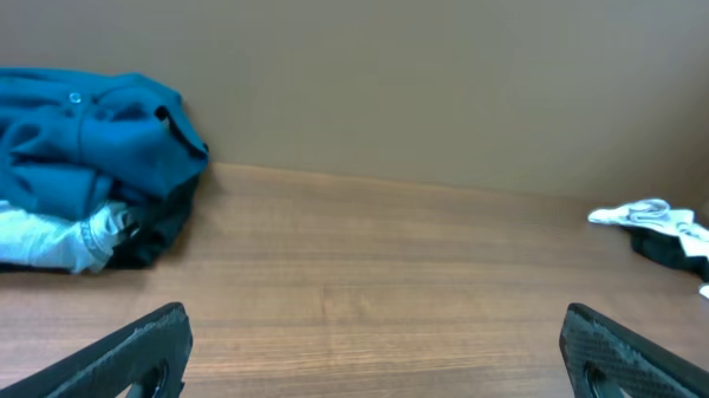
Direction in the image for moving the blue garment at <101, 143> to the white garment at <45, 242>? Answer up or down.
down
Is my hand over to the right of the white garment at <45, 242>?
yes
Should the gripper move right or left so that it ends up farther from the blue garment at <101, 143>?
right
